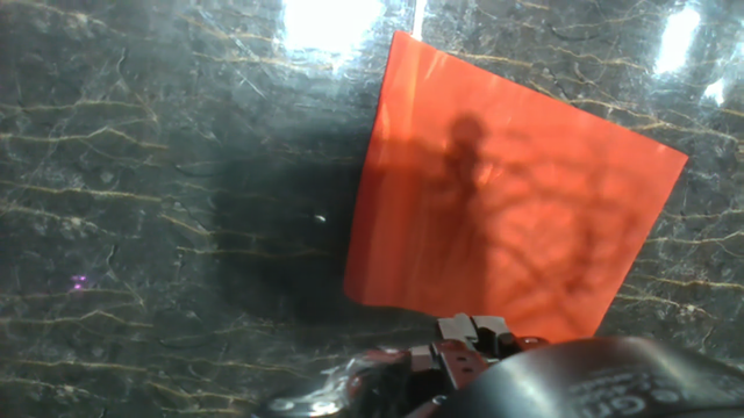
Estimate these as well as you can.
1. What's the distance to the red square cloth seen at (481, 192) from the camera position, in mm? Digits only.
420
